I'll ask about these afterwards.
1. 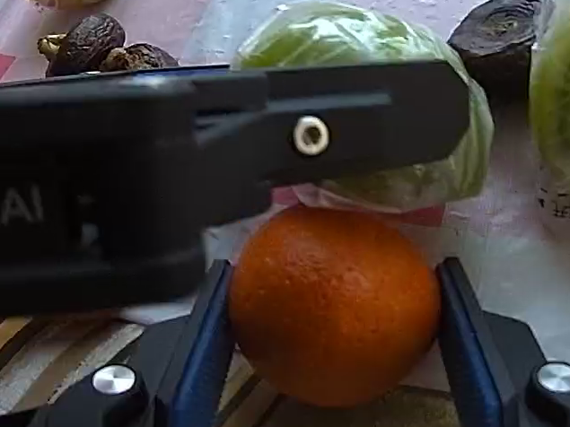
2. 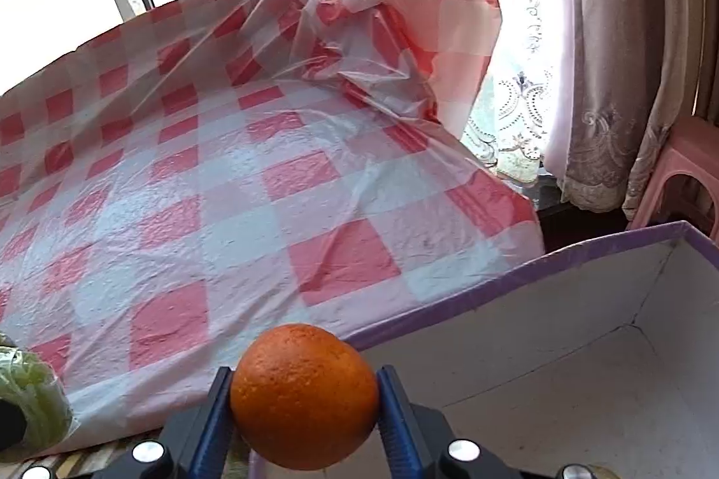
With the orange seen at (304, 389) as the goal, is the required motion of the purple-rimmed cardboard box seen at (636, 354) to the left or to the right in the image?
left
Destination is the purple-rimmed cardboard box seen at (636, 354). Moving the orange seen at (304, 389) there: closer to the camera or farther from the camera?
farther
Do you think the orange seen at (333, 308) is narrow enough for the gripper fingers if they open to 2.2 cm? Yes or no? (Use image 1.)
no
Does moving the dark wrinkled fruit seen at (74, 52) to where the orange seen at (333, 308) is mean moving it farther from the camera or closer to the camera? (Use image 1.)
closer
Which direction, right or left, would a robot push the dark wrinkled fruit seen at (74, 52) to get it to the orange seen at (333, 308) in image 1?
right
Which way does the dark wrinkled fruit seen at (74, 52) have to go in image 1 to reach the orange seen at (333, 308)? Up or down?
down
